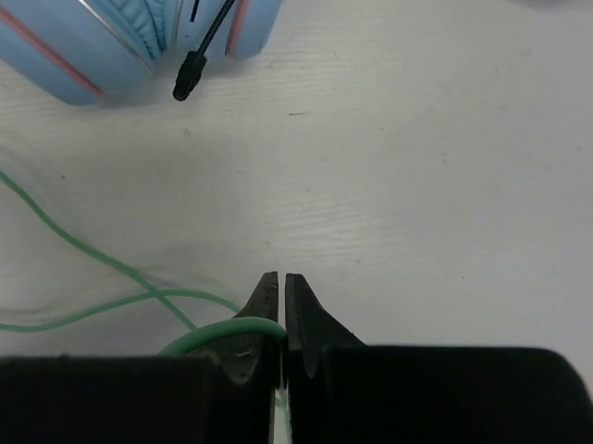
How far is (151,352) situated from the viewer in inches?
9.88

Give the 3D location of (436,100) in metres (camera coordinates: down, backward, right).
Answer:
(-0.073, -0.258, 0.084)

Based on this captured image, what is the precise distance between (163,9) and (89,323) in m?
0.174

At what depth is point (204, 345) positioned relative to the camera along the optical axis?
0.082 meters

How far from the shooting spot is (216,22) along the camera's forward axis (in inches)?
6.00

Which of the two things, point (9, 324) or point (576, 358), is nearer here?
point (9, 324)

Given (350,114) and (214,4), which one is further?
(350,114)

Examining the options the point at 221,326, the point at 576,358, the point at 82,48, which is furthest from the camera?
the point at 576,358

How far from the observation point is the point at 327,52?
0.779 feet

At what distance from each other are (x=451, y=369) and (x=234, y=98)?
218 mm

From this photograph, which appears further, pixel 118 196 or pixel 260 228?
pixel 260 228

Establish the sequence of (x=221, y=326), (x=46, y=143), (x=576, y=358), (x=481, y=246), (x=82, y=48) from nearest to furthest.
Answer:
(x=221, y=326) → (x=82, y=48) → (x=46, y=143) → (x=481, y=246) → (x=576, y=358)

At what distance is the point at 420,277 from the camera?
282 millimetres

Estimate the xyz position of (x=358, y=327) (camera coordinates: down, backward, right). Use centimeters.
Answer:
(6.8, -28.0, 4.0)

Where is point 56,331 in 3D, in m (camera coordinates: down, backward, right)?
(0.061, -0.236, -0.134)

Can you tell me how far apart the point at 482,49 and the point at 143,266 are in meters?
0.237

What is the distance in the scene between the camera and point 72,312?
23.6 cm

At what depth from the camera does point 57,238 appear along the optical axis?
226mm

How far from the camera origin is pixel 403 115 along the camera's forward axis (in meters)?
0.256

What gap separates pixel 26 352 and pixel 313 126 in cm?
20.5

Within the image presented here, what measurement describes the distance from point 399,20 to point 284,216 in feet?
0.427

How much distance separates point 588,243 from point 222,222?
10.15 inches

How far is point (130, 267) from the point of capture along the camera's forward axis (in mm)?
238
